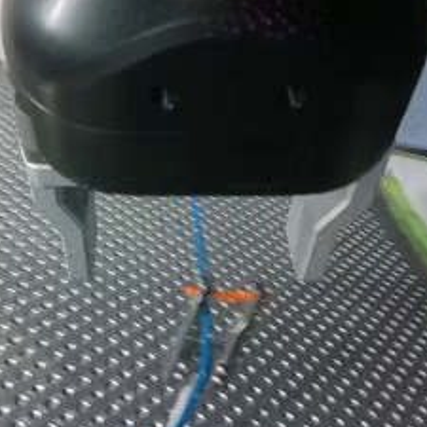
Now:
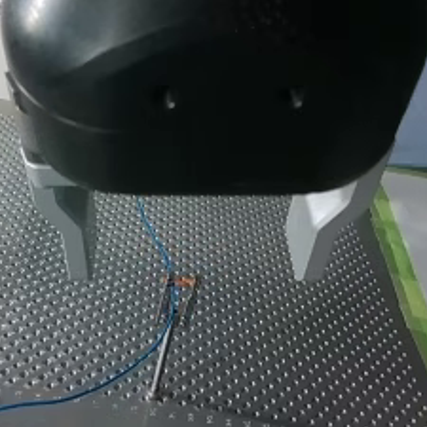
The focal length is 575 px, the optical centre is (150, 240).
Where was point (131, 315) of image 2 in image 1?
[92, 352]
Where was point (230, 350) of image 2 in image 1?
[257, 405]
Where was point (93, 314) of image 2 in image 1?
[28, 351]
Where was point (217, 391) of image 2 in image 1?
out of view
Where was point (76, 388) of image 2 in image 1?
out of view
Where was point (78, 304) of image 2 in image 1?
[0, 335]
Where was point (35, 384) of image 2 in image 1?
out of view
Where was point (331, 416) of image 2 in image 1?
out of view
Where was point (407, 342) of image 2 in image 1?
out of view
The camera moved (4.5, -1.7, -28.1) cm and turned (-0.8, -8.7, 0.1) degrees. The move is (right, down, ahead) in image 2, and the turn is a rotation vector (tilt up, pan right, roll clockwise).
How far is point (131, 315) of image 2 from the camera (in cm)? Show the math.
Match in image 1: (92, 352)
Lens distortion: small
With the camera's turn undone = (92, 352) rotated by (0.8, 8.7, -0.1) degrees = (180, 343)
Disparity in x = 180 - 131 = 49 px
Pixels from centre = 180 - 150 = 30 px
Depth = (focal length * move right - pixels from centre * move ahead) / disparity = (575 * 4.5 - 30 * (-28.1)) / 49 = (2587.5 - (-843)) / 49 = 3430.5 / 49 = 70.0 cm
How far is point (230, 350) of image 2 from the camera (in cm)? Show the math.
Match in image 1: (257, 405)
Lens distortion: small
With the camera's turn undone = (257, 405) rotated by (0.8, 8.7, -0.1) degrees = (350, 403)
Disparity in x = 350 - 230 = 120 px
Pixels from centre = 350 - 150 = 200 px
Depth = (focal length * move right - pixels from centre * move ahead) / disparity = (575 * 4.5 - 200 * (-28.1)) / 120 = (2587.5 - (-5620)) / 120 = 8207.5 / 120 = 68.4 cm
